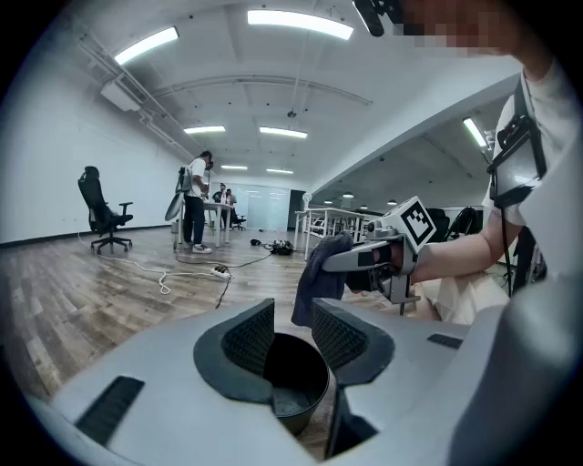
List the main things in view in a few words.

Grippers, dark cloth, black container, office chair, tables, people, cables

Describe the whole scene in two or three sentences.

A large white room with a wood-look floor and bright ceiling lights is seen from a gripper held over a dark round container. On the right, a person holds another gripper grasping a dark cloth. Farther back, people stand near white tables, and a black office chair is on the left.

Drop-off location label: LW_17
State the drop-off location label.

LW_17

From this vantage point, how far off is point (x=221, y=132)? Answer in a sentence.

The z-distance from the camera to point (x=221, y=132) is 3.21 m.

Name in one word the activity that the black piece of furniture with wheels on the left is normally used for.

Sitting

